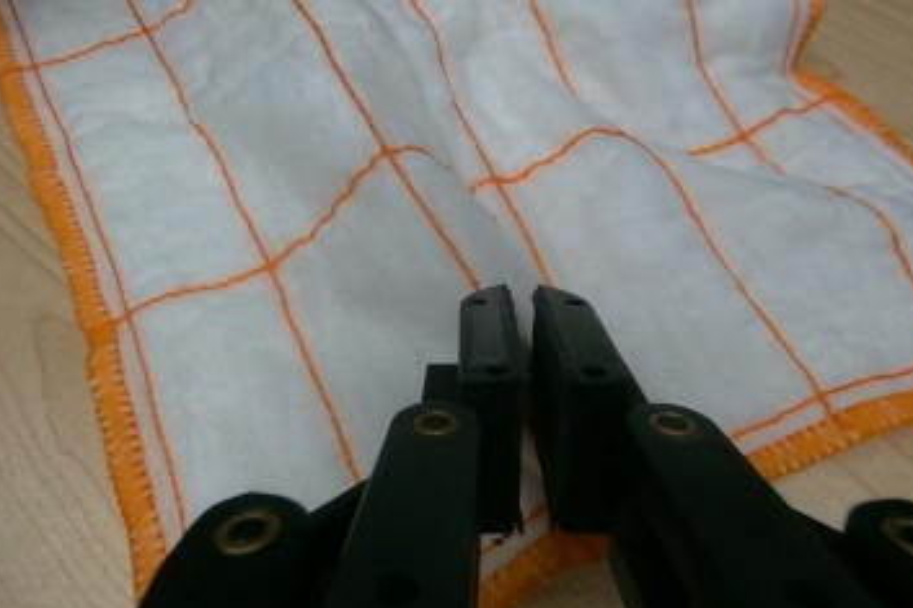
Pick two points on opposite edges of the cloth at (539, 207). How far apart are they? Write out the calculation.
True span ~ 22.5 cm
Edge pixels: (77, 292), (899, 142)
Span in pixels = sqrt((899 - 77)**2 + (292 - 142)**2) = 836 px
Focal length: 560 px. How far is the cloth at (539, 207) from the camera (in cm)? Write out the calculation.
Distance = focal length * true span / span in pixels = 560 * 22.5 / 836 = 15.1 cm
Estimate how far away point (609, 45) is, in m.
0.174
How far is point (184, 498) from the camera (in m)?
0.093
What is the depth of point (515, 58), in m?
0.172
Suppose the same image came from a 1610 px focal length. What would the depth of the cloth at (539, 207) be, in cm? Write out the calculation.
Distance = focal length * true span / span in pixels = 1610 * 22.5 / 836 = 43.3 cm
